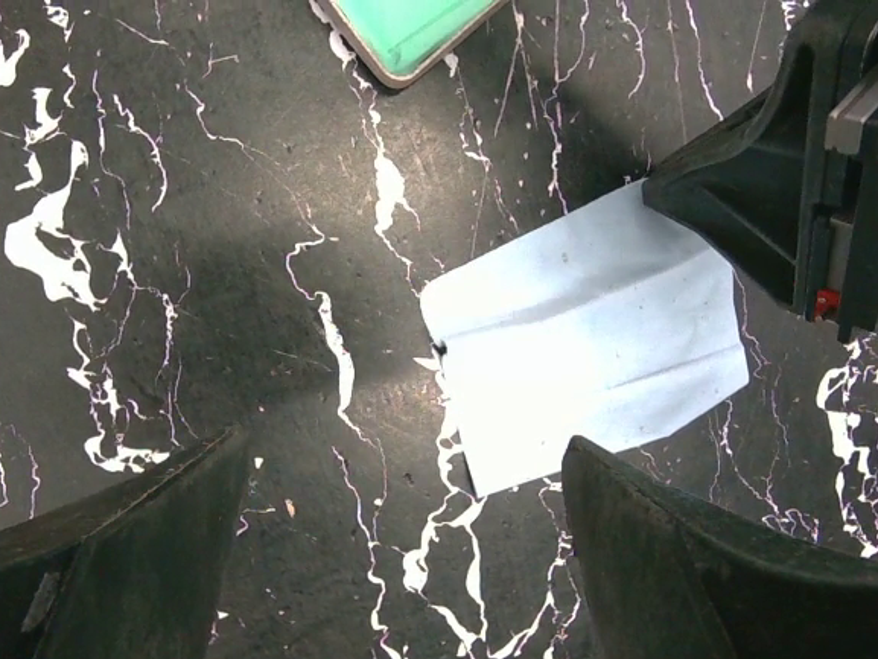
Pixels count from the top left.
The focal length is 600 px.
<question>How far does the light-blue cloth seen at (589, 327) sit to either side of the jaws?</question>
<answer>8.0 cm to the right</answer>
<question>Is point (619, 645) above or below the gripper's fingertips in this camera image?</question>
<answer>below</answer>
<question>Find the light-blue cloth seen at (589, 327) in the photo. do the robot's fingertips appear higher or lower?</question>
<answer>lower</answer>
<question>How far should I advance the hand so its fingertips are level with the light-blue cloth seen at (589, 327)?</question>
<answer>~9.7 cm</answer>
